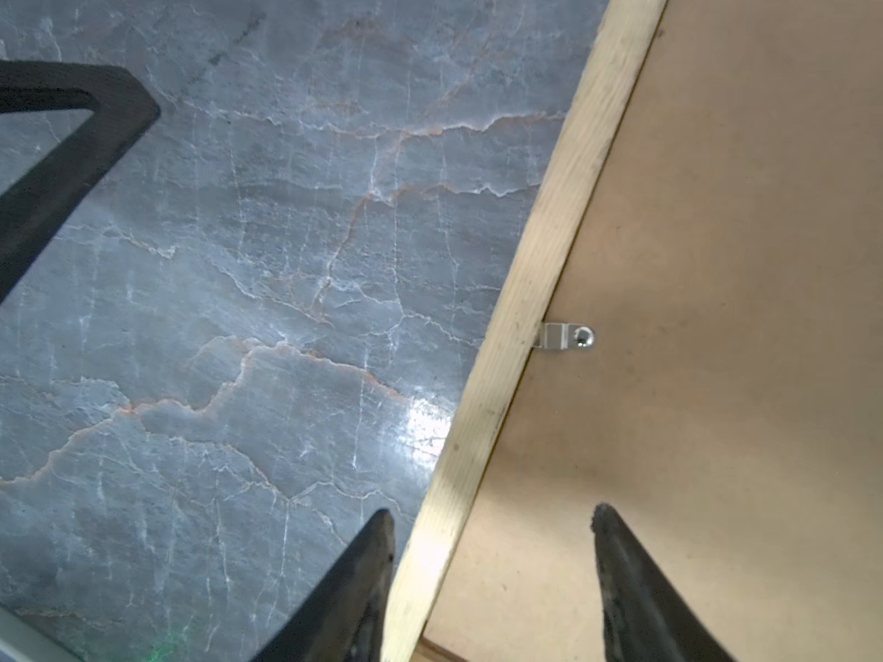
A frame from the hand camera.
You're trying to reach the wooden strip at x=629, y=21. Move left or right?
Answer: right
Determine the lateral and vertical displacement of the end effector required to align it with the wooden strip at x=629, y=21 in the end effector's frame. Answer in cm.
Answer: 3.9 right; 10.9 up
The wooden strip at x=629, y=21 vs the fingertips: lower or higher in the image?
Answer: higher
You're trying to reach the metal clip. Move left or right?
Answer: right
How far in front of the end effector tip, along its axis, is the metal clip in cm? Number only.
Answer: 4.2
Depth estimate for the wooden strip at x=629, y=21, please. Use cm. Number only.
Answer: 10.3
